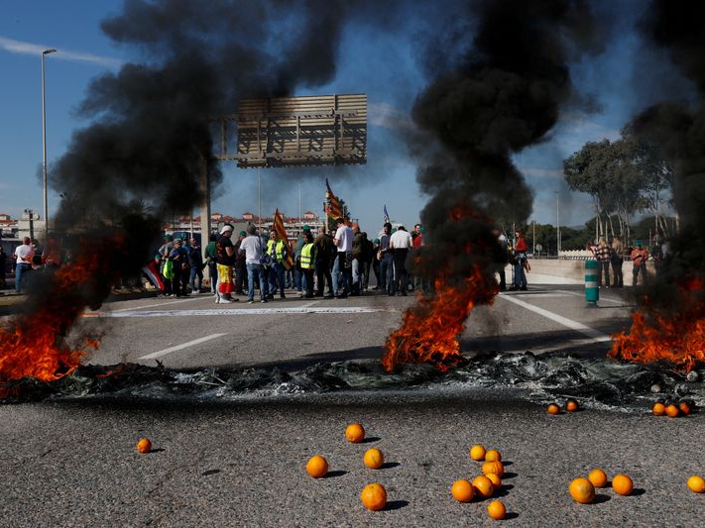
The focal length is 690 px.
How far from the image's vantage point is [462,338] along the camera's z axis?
28.8 ft

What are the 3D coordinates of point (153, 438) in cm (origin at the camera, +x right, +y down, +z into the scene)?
(-128, 112, 442)

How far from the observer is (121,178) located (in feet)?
20.4

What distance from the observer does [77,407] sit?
532 cm

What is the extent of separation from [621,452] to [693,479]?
655 mm

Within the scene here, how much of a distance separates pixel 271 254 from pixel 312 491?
15903 millimetres

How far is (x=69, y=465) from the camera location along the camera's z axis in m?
3.89

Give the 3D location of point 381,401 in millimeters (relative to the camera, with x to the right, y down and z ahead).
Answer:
(224, 1075, 5402)

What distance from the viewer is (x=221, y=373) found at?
242 inches

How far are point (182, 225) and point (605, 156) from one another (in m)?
4.84

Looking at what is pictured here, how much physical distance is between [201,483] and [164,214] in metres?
3.54

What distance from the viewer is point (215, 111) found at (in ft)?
21.6

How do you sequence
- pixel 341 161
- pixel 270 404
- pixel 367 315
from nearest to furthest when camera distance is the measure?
pixel 270 404, pixel 341 161, pixel 367 315

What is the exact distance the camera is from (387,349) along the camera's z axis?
6.47 meters

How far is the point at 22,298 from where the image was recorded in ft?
19.6

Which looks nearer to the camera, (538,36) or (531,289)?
(538,36)

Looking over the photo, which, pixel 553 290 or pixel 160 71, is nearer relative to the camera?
pixel 160 71

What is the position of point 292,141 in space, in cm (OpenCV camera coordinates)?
(-76, -154, 865)

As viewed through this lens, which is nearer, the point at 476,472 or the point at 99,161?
the point at 476,472

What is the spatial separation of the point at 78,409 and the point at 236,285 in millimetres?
16260

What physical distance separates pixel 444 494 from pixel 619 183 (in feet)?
22.5

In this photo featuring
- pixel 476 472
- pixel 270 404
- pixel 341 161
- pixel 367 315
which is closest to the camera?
pixel 476 472

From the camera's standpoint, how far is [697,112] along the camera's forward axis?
6.25m
